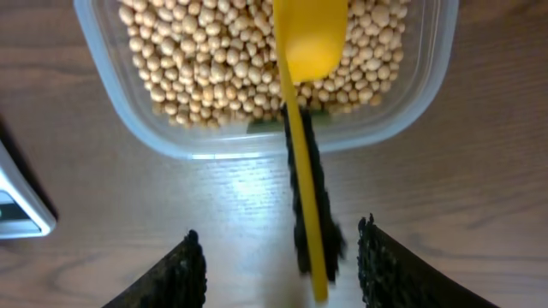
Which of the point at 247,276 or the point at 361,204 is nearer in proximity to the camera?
the point at 361,204

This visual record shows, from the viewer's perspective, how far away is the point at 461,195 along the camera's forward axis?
23.8cm

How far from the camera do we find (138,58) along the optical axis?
141 mm

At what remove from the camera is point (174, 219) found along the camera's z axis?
270 mm

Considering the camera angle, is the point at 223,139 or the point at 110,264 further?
the point at 110,264

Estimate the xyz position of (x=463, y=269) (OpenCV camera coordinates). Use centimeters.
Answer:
(19.5, 11.8, 27.9)

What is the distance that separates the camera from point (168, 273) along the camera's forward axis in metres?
0.067

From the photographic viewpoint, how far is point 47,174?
253mm

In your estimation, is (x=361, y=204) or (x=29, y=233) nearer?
(x=361, y=204)

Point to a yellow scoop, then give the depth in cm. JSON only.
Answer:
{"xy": [310, 43], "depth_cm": 11.9}

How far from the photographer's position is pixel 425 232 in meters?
0.259

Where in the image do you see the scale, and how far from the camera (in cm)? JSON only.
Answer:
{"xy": [21, 215], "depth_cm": 25.4}

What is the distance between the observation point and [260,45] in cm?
14.6

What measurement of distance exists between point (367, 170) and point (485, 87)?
3.99 inches

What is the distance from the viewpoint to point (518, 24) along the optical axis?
0.577ft

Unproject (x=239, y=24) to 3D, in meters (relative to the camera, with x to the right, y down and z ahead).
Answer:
(-0.016, -0.063, 0.135)

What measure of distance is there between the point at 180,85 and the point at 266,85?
0.153ft

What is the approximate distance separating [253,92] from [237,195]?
125 mm

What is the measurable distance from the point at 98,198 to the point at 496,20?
34.7 centimetres
